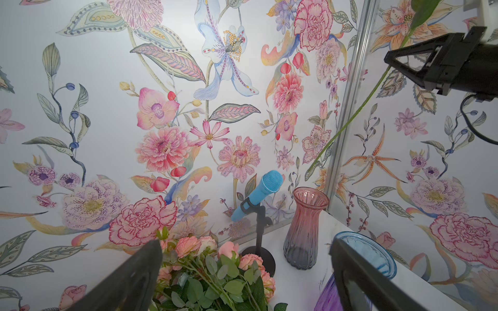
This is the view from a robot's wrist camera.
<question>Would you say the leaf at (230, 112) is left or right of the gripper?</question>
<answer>Hmm, left.</answer>
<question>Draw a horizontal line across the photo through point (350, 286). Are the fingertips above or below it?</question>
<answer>In the photo, the fingertips are above point (350, 286).</answer>
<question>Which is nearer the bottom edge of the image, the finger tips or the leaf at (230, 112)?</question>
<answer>The finger tips are closer to the bottom edge than the leaf at (230, 112).</answer>
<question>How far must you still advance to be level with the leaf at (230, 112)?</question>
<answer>0.420m along the approach axis.</answer>
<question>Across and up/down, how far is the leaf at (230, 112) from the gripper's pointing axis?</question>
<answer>The gripper should go 0.044m left and 0.042m down.</answer>
